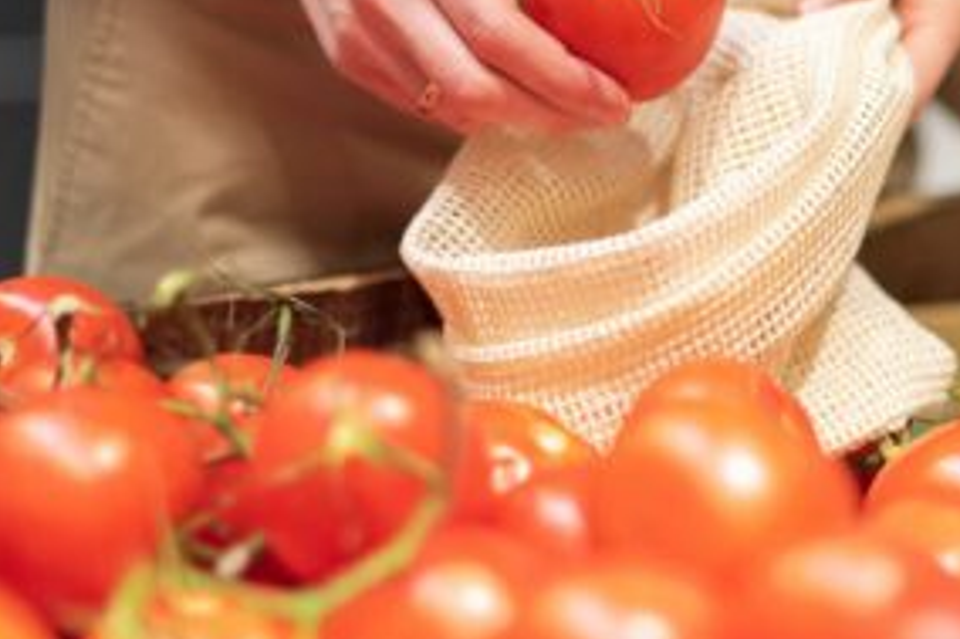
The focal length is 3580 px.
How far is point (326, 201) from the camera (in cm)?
145.6
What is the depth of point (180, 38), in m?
1.42
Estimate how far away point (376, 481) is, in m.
0.97
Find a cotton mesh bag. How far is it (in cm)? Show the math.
Position in the image: (694, 224)
Edges: (458, 360), (910, 96)
Span in pixels = √((910 - 458)² + (360 - 96)²) = 523 px
Real span ≈ 19.0 cm
Depth = focal length · real span / span in pixels = 3580 · 19.0 / 523 = 130.1 cm
